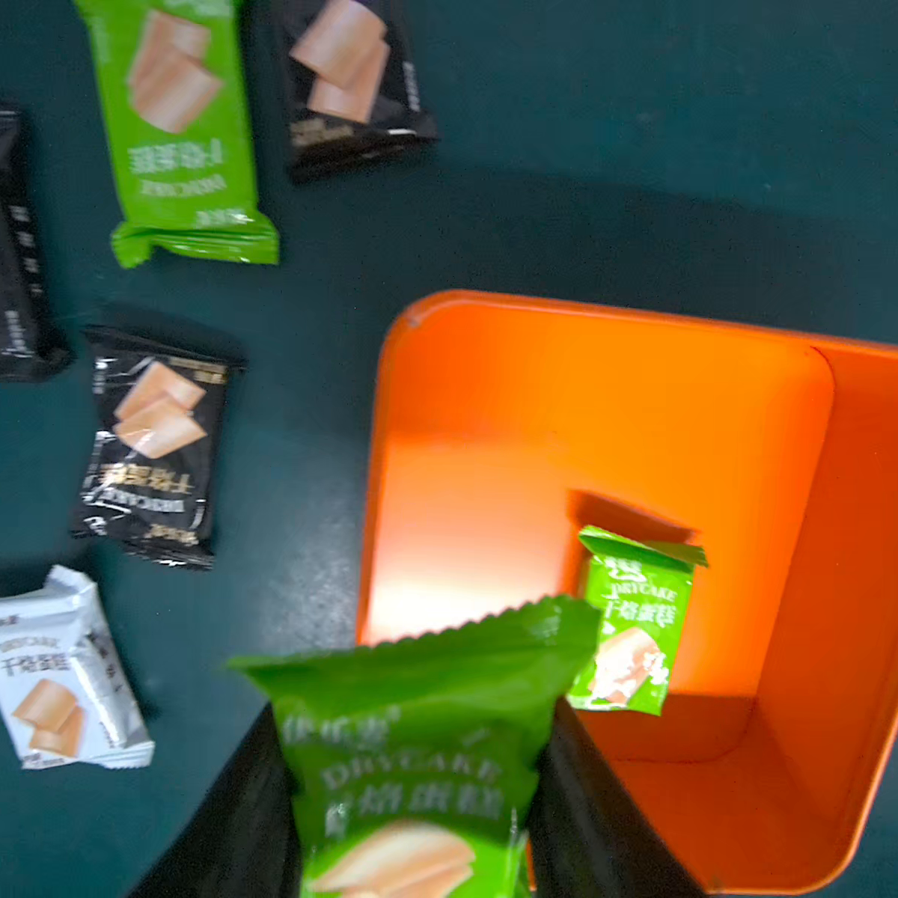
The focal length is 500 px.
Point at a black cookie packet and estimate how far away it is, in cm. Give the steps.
Position in the image: (159, 388)
Edges: (133, 554), (163, 343)
Apparent span = sqrt((163 - 133)**2 + (554 - 343)**2) = 213 px
Actual span ~ 7.4 cm
Distance from the camera = focal length * actual span / apparent span = 500 * 7.4 / 213 = 17.4 cm
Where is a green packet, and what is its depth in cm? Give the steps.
Position in the image: (165, 45)
Edges: (109, 141), (248, 121)
Apparent span = sqrt((248 - 109)**2 + (141 - 121)**2) = 140 px
Actual span ~ 4.5 cm
Distance from the camera = focal length * actual span / apparent span = 500 * 4.5 / 140 = 16.1 cm
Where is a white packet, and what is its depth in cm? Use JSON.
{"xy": [40, 637], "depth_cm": 18.7}
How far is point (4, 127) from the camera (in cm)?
16.3
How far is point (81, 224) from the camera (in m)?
0.176
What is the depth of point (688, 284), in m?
0.190
